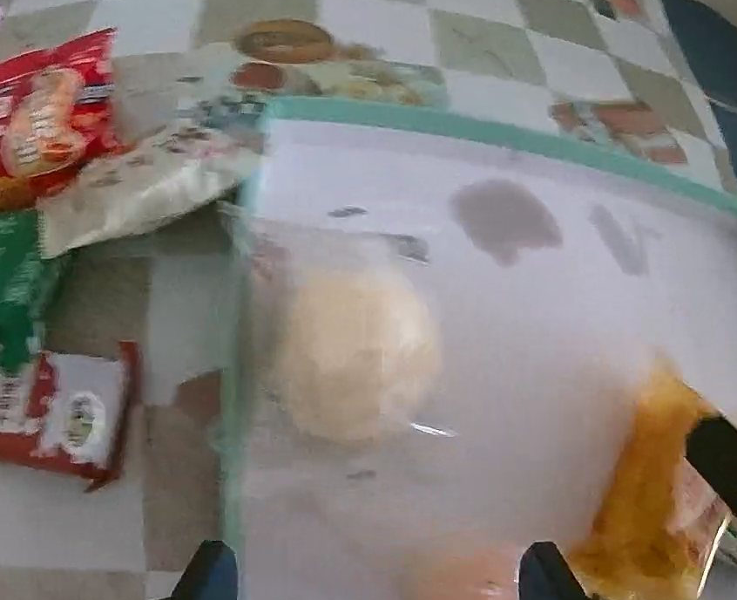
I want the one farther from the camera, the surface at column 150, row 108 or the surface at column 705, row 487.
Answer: surface at column 150, row 108
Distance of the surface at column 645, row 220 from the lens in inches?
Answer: 10
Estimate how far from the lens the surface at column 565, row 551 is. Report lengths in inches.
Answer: 7
